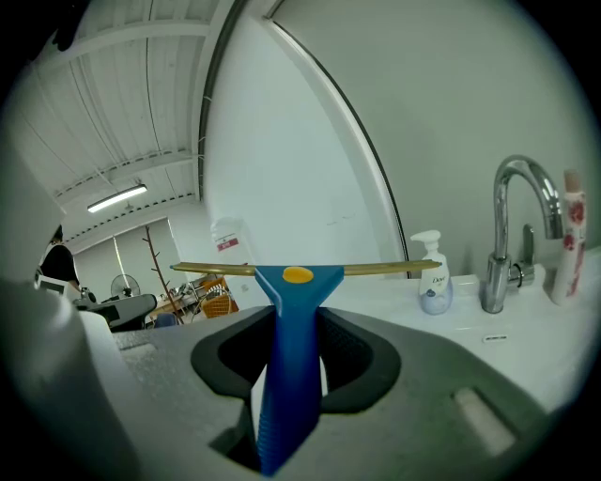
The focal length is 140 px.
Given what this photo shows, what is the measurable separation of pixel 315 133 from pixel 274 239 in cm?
56.2

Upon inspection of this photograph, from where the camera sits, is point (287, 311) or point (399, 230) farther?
point (399, 230)

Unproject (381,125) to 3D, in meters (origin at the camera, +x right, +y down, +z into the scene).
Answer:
(0.265, -0.363, 0.337)

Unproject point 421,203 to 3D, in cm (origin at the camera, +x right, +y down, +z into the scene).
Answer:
(37.1, -11.0, 34.1)

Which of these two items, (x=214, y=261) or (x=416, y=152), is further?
(x=214, y=261)

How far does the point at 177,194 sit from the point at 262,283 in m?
4.231

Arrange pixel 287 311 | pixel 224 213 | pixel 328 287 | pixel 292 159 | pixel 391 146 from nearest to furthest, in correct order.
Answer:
pixel 287 311 → pixel 328 287 → pixel 391 146 → pixel 292 159 → pixel 224 213

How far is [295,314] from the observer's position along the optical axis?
3.41 inches

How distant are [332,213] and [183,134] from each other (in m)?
2.418

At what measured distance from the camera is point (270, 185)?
643 millimetres

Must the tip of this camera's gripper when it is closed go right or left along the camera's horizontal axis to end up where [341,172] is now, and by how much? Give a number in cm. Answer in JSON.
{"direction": "right", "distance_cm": 12.4}

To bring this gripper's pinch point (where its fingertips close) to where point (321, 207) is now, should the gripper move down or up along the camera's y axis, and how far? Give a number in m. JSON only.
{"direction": "up", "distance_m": 0.160}

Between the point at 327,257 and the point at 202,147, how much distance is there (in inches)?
96.68

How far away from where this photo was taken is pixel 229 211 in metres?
1.413

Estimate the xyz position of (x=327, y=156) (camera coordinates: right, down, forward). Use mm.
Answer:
(84, -238, 366)

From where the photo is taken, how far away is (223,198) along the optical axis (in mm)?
1498

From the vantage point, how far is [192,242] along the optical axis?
3213 millimetres

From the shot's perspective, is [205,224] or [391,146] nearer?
[391,146]

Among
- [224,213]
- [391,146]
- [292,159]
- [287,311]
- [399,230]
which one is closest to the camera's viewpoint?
[287,311]

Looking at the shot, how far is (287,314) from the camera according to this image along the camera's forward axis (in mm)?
87

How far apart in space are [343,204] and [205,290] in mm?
3880

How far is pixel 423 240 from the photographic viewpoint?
19.6 cm

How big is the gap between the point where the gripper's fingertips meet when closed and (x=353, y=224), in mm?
332

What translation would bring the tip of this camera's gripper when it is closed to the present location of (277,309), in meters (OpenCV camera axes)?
(-0.007, -0.005, -0.016)

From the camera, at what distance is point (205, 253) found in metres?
3.365

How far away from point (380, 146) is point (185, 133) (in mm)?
2425

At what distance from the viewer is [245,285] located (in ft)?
3.759
